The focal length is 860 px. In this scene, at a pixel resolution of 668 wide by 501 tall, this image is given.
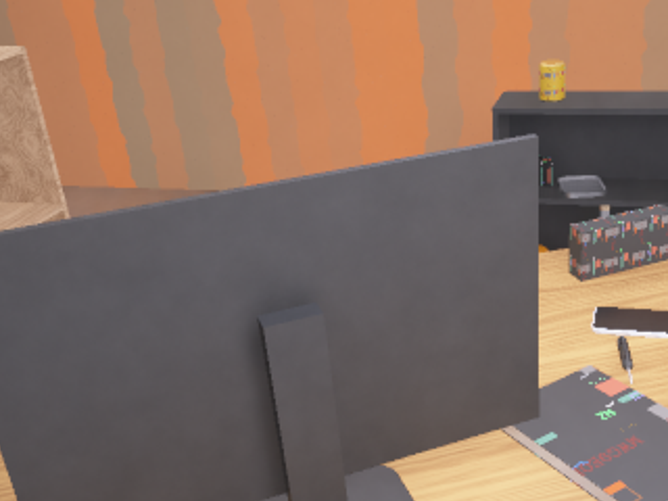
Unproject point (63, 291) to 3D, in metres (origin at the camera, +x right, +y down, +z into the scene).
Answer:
(-0.219, 0.034, 0.728)

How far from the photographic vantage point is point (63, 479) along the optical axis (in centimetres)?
78.8

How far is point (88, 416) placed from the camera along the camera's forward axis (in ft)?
2.539

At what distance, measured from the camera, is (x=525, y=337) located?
883mm

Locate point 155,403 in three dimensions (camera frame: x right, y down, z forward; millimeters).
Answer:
(-159, 138, 788)

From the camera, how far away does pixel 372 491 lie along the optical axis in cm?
95.1

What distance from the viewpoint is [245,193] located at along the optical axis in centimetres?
74.2

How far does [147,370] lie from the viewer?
2.539 feet

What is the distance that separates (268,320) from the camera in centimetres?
77.4

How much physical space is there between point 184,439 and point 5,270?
0.732 feet

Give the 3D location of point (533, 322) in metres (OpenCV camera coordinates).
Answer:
(0.208, 0.075, 0.880)

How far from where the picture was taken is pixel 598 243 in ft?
4.490

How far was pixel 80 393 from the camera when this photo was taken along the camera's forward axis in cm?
76.4
